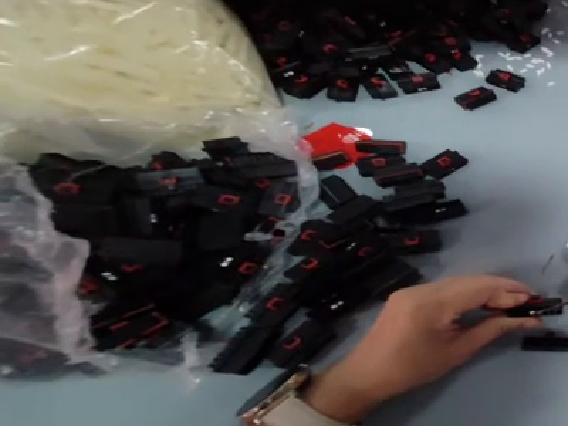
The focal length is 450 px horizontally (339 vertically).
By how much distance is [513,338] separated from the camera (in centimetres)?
30.5

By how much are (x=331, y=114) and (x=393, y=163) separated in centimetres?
9.7

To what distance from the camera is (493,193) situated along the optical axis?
39.8 cm

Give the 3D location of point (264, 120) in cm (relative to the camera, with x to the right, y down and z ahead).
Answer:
(-1.8, -9.6, 46.0)

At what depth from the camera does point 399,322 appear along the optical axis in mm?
289

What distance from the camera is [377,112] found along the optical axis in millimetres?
496

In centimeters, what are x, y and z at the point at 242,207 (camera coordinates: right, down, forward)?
(-2.9, -0.5, 42.7)

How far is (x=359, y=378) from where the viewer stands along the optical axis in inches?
11.75

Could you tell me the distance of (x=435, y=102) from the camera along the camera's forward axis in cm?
48.0

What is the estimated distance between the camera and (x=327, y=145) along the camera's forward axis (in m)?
0.476

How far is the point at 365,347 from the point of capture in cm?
30.4

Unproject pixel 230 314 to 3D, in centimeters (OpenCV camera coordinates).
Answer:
(-3.4, 8.9, 40.1)

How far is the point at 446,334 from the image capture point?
0.935 ft
